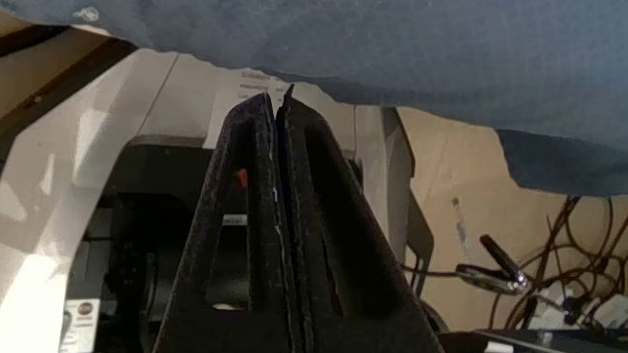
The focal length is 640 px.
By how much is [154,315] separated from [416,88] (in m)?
0.414

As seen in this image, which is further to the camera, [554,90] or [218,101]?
[218,101]

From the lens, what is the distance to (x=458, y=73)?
328 mm

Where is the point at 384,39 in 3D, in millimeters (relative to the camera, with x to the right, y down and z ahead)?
(31, -62, 291)

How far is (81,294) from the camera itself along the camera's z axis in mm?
592

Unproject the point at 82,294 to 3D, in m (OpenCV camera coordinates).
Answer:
(-0.223, 0.114, 0.592)

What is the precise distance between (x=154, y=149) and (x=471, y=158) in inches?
27.58

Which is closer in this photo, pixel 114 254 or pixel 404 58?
pixel 404 58

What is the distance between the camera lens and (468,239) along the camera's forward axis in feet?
3.929

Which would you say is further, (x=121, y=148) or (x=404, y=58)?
(x=121, y=148)

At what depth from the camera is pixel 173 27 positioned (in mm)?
307

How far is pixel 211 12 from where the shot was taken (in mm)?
273

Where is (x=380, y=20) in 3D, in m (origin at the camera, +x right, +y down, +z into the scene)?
(0.028, -0.067, 0.276)

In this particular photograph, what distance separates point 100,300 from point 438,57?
0.444m

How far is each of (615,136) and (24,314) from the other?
47.6cm

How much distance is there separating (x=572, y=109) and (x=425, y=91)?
3.24 inches

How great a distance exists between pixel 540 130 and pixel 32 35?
53.9 cm

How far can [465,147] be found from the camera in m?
1.104

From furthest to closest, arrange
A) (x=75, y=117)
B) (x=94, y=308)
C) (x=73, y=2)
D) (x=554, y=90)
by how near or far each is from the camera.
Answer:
(x=94, y=308)
(x=75, y=117)
(x=554, y=90)
(x=73, y=2)

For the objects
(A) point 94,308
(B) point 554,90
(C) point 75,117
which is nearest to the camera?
(B) point 554,90

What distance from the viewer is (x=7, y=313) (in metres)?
0.524

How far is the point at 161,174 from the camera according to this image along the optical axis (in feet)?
1.840

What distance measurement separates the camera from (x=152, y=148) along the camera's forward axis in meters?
0.547
